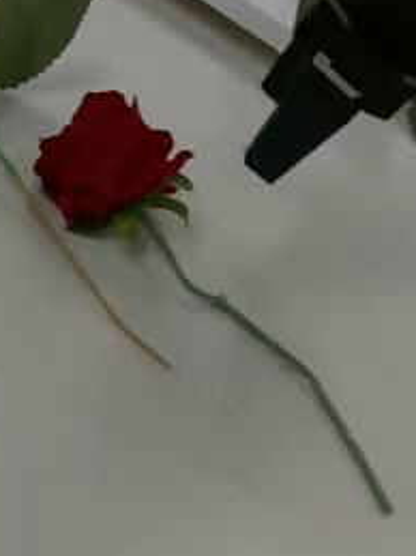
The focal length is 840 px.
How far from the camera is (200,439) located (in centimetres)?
45.8

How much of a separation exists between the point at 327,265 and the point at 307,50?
216mm

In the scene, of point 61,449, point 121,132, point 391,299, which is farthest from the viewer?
point 391,299

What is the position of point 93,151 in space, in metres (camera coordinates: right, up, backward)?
(-0.065, 0.069, -0.486)

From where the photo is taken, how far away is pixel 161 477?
1.407 ft

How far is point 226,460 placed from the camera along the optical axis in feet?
1.497

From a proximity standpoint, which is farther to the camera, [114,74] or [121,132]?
[114,74]

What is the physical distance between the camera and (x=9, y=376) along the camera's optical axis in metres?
0.423

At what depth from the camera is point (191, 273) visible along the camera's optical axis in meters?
0.538

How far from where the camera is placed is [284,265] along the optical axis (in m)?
0.589

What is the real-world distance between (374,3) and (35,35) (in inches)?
8.95

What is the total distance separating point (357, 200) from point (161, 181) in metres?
0.225

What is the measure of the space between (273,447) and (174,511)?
84mm

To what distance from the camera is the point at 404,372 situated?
0.579m

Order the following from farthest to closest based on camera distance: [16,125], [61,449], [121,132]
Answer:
[16,125] > [121,132] > [61,449]

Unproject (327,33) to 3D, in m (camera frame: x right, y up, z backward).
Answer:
(0.053, 0.109, -0.415)

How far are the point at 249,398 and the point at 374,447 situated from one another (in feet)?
0.292

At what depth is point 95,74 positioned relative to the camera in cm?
62.0

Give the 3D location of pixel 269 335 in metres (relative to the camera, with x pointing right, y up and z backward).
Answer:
(0.038, -0.038, -0.537)

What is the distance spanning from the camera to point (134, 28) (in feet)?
2.229

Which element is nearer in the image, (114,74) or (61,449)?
(61,449)

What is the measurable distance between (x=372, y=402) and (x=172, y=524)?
0.185 m
